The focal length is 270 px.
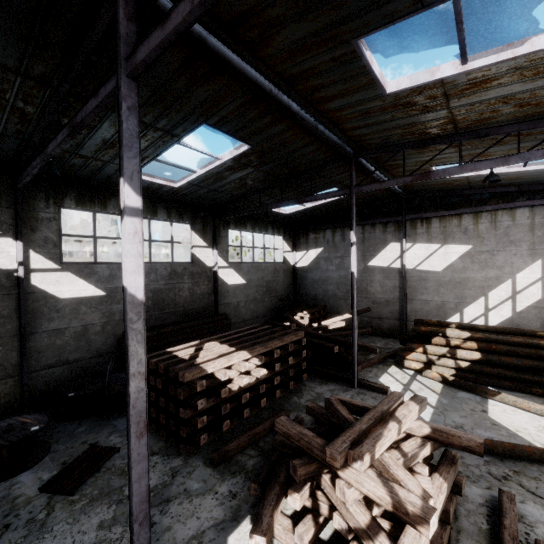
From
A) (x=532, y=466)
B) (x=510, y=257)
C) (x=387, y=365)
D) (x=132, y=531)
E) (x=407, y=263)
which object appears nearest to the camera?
(x=132, y=531)

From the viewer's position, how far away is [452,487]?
4.89 meters

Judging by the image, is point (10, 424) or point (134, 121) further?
point (10, 424)

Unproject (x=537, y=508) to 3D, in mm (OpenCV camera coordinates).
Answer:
(4940, 4403, 5059)

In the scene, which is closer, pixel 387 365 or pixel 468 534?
pixel 468 534

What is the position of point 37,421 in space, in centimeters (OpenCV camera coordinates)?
(-598, 381, 695)

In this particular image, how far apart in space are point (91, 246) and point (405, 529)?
57.0 m

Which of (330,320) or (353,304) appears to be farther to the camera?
(330,320)

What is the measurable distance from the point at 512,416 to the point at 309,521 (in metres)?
7.48

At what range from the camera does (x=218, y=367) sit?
24.3ft

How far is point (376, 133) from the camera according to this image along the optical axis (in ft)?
27.3

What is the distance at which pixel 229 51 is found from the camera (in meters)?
5.22

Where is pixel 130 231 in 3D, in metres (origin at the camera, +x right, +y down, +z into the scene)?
(-1.97, -0.56, 3.79)

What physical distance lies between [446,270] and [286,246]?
10308 millimetres

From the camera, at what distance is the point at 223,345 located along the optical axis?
891 cm

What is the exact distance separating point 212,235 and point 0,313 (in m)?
8.95

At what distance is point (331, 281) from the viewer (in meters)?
19.2

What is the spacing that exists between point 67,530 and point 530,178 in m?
18.5

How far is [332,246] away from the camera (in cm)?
1914

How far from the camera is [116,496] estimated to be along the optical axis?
549cm

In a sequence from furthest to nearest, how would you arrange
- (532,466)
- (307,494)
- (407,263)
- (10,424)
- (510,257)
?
(407,263) > (510,257) > (10,424) > (532,466) > (307,494)

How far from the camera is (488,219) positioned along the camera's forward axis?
542 inches

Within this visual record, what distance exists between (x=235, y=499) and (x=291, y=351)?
5251 millimetres
